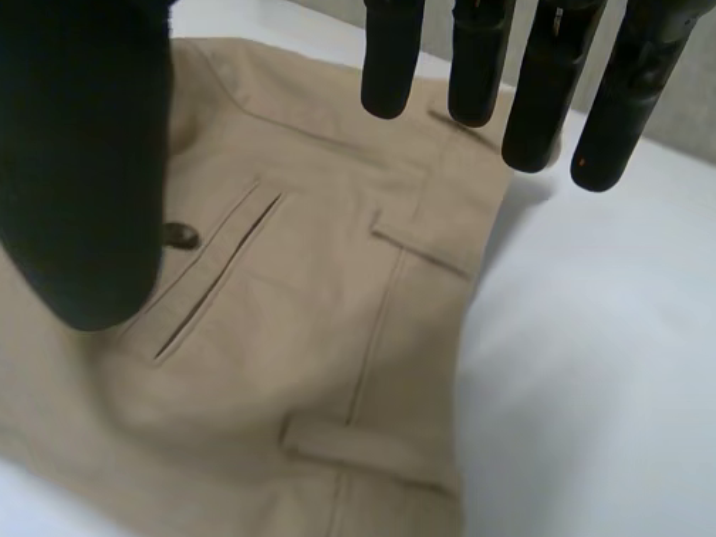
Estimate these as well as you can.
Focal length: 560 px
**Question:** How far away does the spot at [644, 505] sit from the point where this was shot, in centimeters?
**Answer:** 23.3 cm.

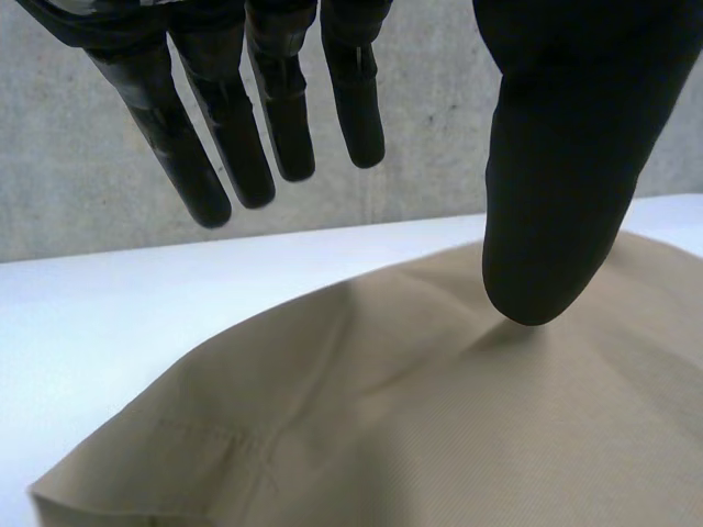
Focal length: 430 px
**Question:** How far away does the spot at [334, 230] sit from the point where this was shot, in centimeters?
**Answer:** 65.3 cm.

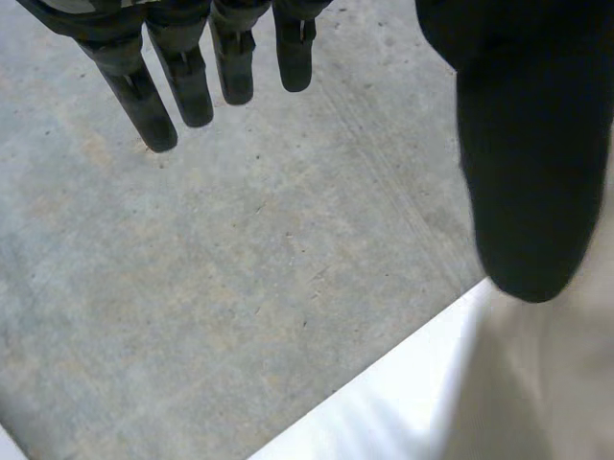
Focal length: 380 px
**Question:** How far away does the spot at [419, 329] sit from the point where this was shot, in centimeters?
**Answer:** 51.8 cm.

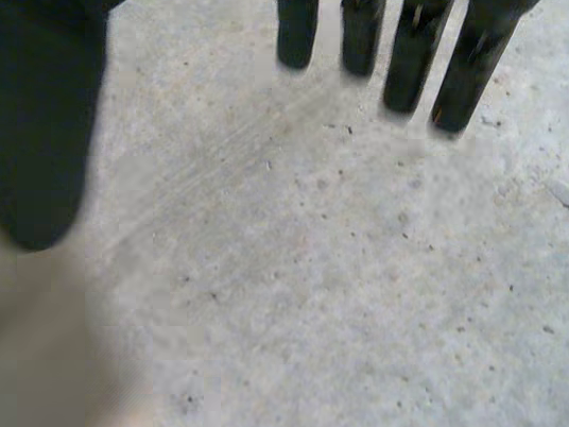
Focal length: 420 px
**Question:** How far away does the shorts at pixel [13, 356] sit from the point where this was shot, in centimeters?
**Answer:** 49.8 cm.

